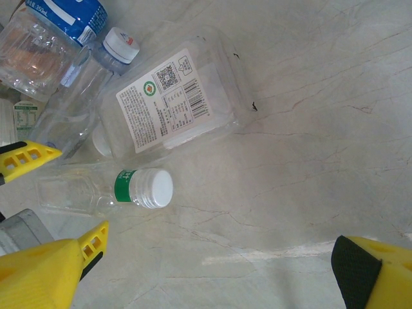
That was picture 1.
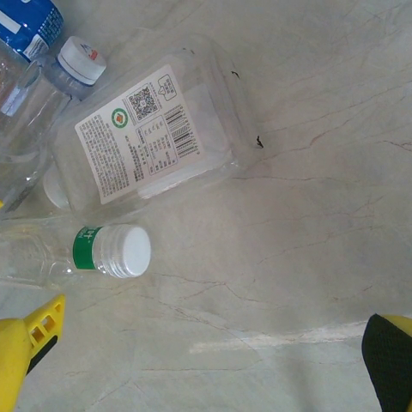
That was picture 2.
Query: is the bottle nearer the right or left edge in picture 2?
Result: Left.
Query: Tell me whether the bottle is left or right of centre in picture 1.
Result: Left.
